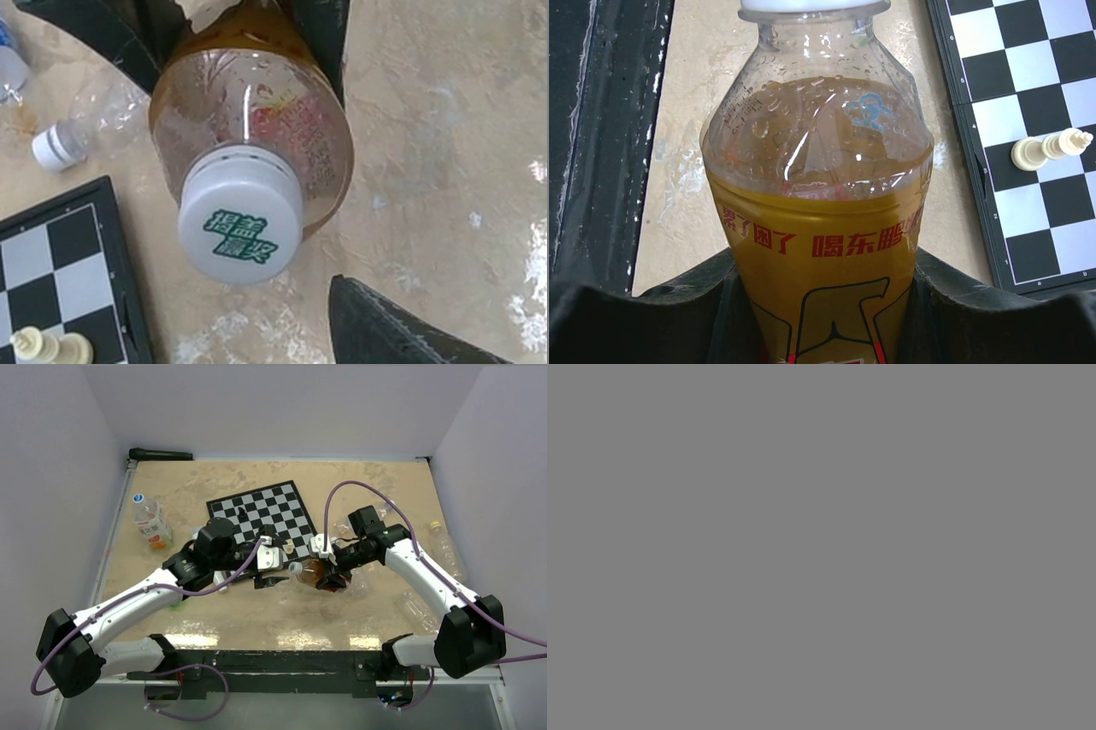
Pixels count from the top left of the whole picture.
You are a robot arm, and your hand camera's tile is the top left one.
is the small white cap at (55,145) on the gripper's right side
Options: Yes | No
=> No
